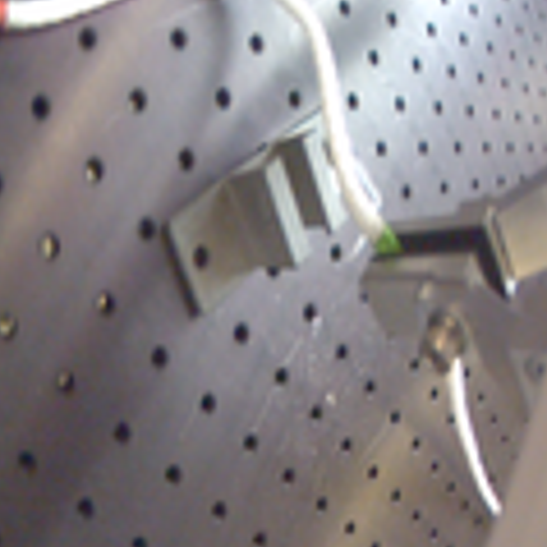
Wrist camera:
**Question:** Checking: how far is the fixture at <264, 232> from my camera right now?
**Answer:** 0.175 meters

**Question:** distance camera the spot at <342, 370>
**Answer:** 0.221 meters

**Question:** which of the spot at <20, 379> and the spot at <140, 475> does the camera see from farther away
**Answer:** the spot at <140, 475>

**Question:** Tell me the distance from the camera to the spot at <310, 172>.
**Answer:** 0.173 meters

**Question:** Range to the spot at <443, 199>?
**Answer:** 0.263 meters

**Question:** From the fixture at <264, 232>, how far is the spot at <20, 379>?
**Answer:** 0.093 meters

**Question:** the depth at the spot at <250, 245>?
**Answer:** 0.185 meters

